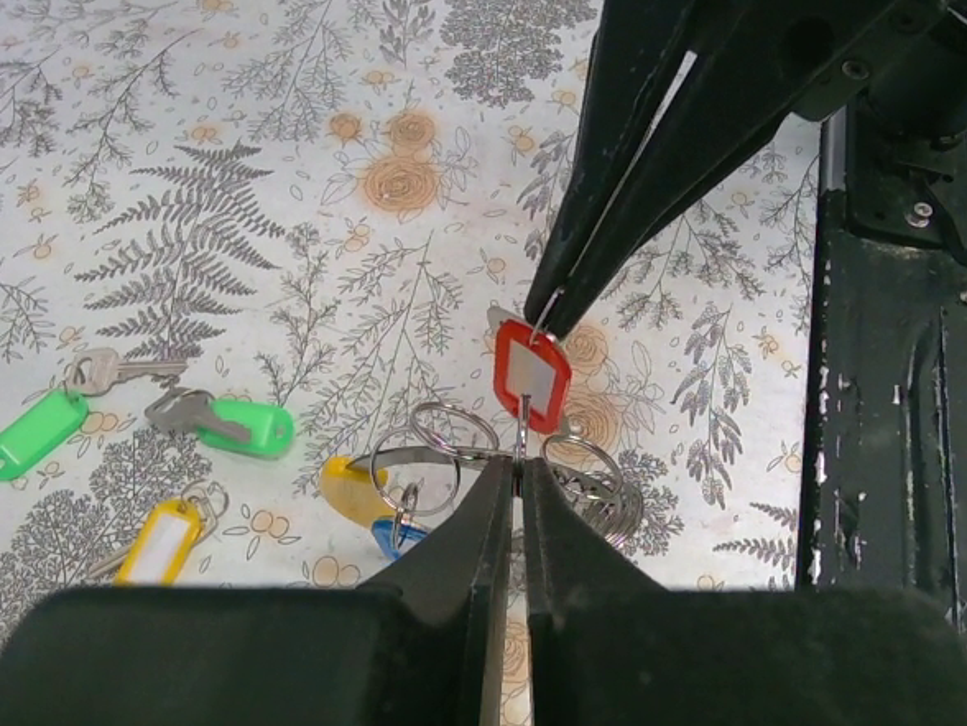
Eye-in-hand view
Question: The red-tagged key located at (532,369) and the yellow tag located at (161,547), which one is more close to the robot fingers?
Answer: The red-tagged key

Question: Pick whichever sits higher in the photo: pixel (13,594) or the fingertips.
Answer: The fingertips

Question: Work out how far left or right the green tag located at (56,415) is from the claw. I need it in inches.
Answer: Left by 8in

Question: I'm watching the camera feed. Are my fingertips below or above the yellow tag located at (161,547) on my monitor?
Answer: Above

